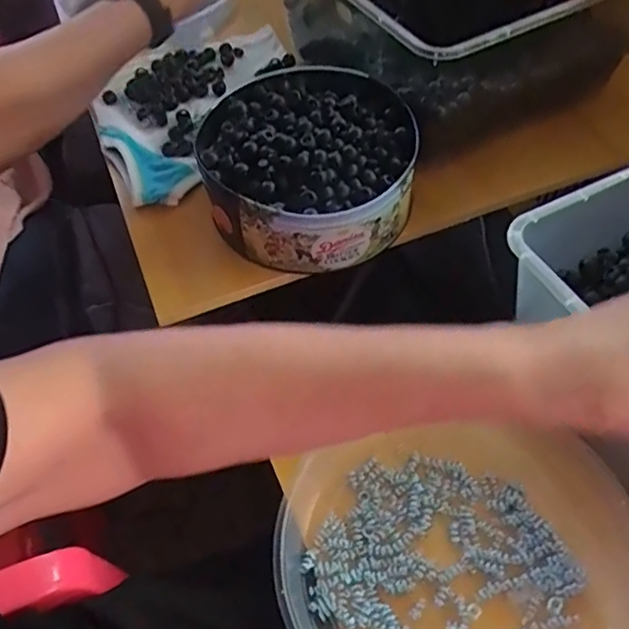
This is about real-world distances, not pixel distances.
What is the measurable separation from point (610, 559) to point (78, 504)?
13.29 inches

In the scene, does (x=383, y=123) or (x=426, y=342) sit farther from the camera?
(x=383, y=123)

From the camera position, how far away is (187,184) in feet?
1.953

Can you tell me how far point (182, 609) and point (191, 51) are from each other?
23.88 inches

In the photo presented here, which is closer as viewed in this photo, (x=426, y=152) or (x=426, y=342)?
(x=426, y=342)

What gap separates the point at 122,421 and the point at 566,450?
1.018ft

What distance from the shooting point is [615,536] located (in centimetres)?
40.6

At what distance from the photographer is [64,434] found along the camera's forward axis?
0.265m

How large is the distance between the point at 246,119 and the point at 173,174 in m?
0.101

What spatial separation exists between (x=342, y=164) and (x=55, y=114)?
0.242m

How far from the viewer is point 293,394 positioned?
0.287m

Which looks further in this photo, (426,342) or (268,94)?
(268,94)

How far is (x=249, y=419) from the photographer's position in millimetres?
291

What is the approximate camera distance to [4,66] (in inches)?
20.49

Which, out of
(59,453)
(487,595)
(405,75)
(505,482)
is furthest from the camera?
(405,75)

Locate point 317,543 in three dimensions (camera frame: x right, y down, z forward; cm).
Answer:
(0.2, 16.2, 43.2)

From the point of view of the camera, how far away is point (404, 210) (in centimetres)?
52.7

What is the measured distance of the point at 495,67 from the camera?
612 mm

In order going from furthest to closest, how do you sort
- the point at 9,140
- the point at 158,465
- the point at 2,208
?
the point at 2,208 → the point at 9,140 → the point at 158,465

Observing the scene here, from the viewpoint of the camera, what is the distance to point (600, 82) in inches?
25.42

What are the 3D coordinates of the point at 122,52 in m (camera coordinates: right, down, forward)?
(-0.176, -0.240, 0.560)

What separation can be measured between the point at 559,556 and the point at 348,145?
0.356 m

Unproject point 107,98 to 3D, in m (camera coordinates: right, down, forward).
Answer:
(-0.234, -0.244, 0.687)
